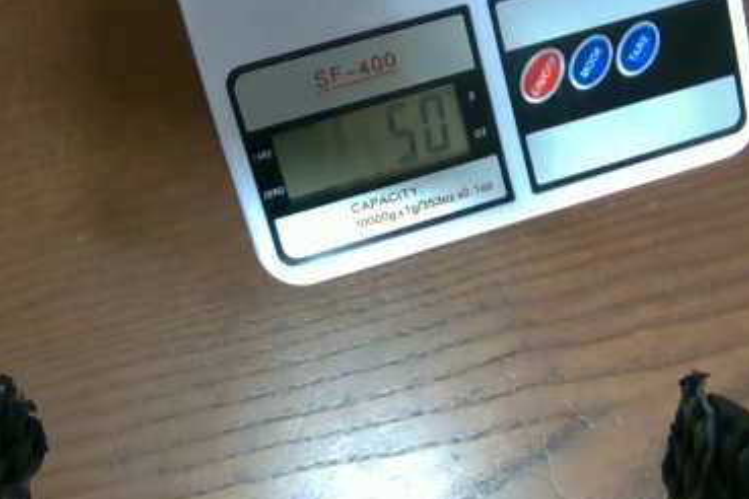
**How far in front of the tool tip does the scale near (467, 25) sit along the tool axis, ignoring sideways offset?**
108 millimetres.

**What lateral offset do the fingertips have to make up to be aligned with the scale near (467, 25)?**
Right: 30 millimetres.

